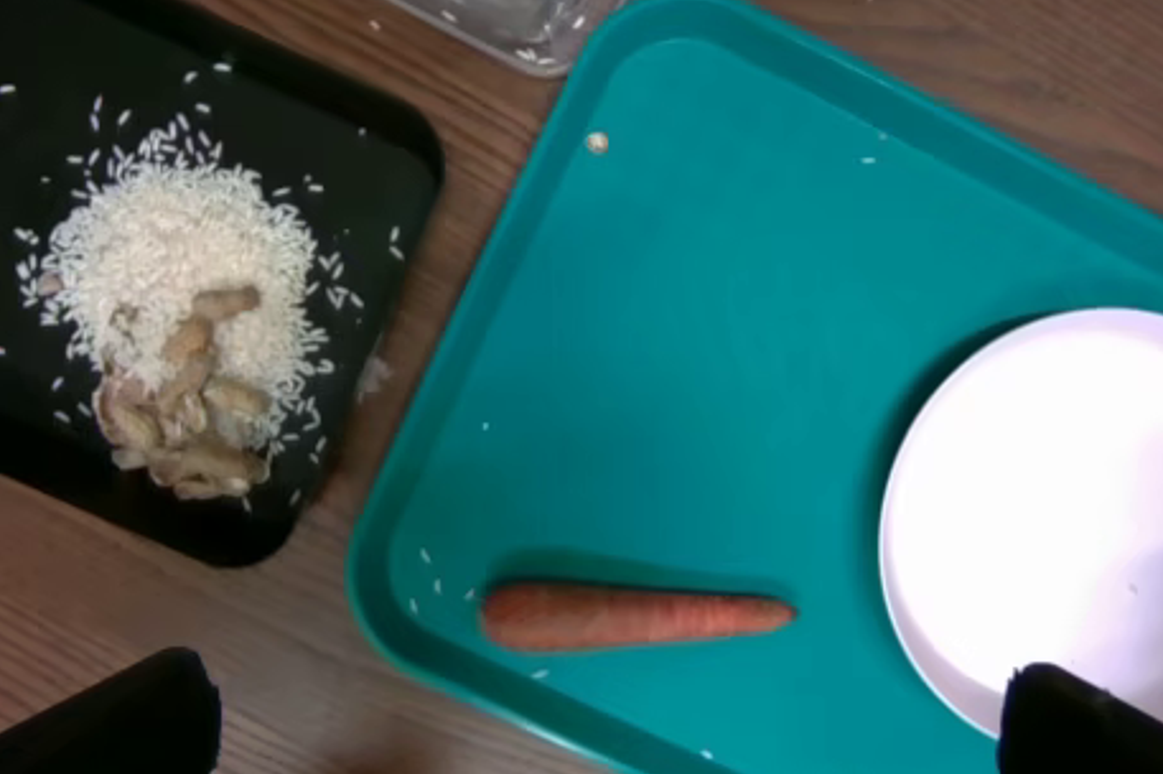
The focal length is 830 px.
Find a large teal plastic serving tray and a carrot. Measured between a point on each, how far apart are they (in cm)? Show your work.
Large teal plastic serving tray: at (746, 276), depth ≈ 34.5 cm
Carrot: at (543, 617), depth ≈ 32.8 cm
Difference across the image ≈ 16.1 cm
Depth difference = 34.5 - 32.8 = 1.7 cm
Total distance = √(difference across the image² + depth difference²) = √(16.1² + 1.7²) = 16.2 cm
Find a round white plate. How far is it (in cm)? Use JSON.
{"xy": [1103, 513], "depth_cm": 35.4}
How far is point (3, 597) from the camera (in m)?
0.343
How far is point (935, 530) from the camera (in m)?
0.351
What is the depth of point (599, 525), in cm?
34.8
